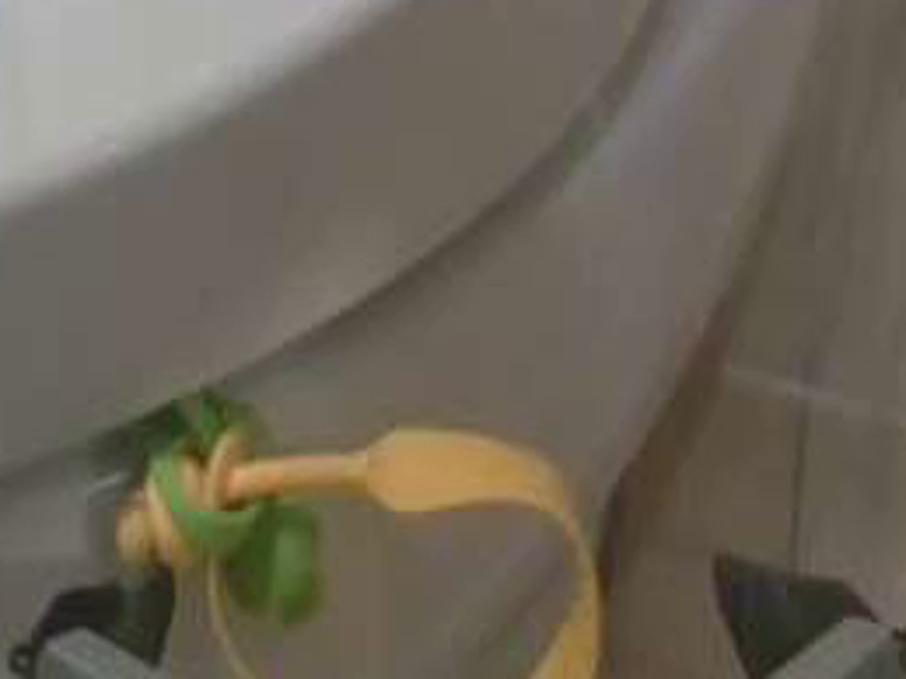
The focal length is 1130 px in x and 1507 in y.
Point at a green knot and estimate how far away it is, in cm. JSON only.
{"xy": [260, 544], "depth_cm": 23.8}
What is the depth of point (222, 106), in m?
0.204
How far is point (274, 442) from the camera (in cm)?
23.9
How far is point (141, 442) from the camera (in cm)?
22.1
